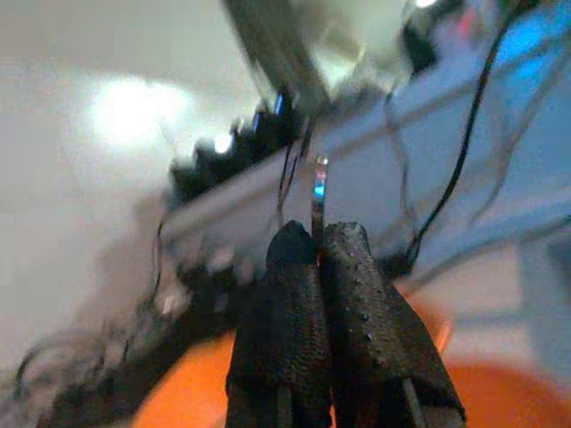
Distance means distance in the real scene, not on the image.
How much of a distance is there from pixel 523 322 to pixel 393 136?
0.903 ft

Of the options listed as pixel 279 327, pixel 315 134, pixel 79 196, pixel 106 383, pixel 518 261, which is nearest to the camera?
pixel 279 327

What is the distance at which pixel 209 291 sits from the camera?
0.560 meters

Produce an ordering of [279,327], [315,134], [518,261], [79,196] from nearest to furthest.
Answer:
[279,327]
[518,261]
[315,134]
[79,196]

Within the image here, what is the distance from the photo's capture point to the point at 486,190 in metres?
0.436

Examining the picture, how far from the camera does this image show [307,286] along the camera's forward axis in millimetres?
68

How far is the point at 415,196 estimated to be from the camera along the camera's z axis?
0.467m

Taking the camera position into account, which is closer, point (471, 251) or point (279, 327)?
point (279, 327)

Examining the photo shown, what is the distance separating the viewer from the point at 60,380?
517mm

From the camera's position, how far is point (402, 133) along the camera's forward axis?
1.498ft

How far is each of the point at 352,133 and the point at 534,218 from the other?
24.0 cm

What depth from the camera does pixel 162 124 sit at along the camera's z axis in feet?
2.960

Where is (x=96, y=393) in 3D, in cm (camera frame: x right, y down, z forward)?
(-22.0, 20.2, 41.8)

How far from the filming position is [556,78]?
1.209 feet

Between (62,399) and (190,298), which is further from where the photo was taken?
(190,298)

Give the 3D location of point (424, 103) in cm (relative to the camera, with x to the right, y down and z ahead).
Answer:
(16.8, -14.1, 43.6)

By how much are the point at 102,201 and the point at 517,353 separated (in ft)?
2.312

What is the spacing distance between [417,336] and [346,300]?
0.044 feet

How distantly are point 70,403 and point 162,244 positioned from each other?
1.200 feet

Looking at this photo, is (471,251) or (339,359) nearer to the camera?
(339,359)

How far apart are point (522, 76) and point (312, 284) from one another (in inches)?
16.94

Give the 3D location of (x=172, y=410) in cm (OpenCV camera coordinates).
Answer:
(-8.0, 13.4, 25.3)

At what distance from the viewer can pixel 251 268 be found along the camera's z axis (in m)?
0.602
